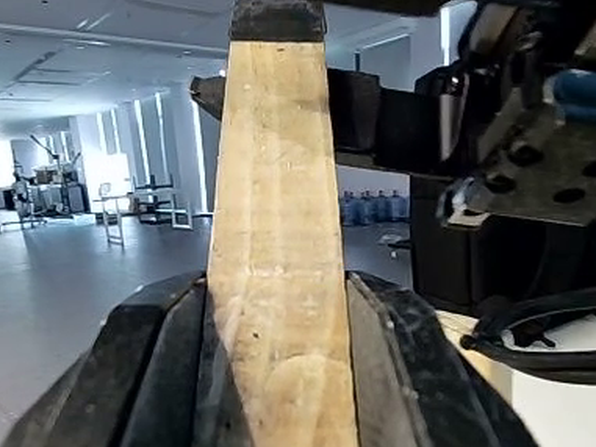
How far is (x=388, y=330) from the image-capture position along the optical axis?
67 mm

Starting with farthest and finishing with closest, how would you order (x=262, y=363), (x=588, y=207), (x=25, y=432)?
(x=588, y=207) > (x=262, y=363) > (x=25, y=432)

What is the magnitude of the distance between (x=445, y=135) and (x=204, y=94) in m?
0.081

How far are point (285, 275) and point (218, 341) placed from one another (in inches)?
0.73

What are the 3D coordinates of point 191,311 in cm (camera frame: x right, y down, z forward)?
(-1.9, 1.6, 8.3)

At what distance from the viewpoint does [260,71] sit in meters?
0.123

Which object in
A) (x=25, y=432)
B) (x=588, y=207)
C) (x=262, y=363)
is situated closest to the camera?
(x=25, y=432)

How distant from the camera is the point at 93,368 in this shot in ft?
0.195

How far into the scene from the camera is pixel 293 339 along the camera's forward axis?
87mm

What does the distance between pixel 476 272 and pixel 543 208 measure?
57.6cm

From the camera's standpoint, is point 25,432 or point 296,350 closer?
point 25,432

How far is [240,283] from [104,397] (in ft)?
0.133

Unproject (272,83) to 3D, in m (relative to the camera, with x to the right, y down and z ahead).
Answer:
(-0.006, -0.035, 0.121)

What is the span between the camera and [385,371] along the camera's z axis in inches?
2.52

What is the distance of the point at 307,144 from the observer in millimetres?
116

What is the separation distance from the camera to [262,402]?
8.1 cm

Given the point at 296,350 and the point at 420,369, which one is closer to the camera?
the point at 420,369

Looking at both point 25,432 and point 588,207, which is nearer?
point 25,432

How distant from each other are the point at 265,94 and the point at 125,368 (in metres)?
0.080

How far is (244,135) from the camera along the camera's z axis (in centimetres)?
11.7

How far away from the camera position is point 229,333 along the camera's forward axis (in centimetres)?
8.8

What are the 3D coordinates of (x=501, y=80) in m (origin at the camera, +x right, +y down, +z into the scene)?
(0.058, -0.041, 0.141)
